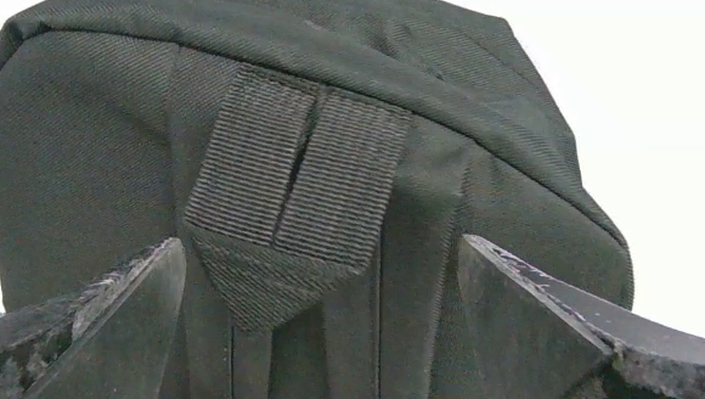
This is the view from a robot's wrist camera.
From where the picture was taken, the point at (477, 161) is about 160 millimeters away.
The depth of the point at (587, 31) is 228 millimeters.
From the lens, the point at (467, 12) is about 224 millimeters away.
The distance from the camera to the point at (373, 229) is 145 millimeters.
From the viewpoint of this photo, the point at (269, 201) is 150 millimeters away.
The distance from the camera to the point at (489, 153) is 162 millimeters.
